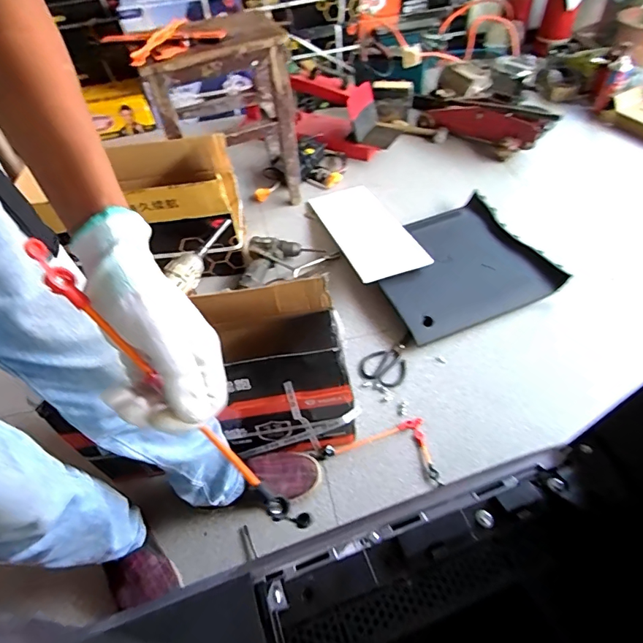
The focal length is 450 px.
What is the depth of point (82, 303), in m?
0.289
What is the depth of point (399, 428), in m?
0.883
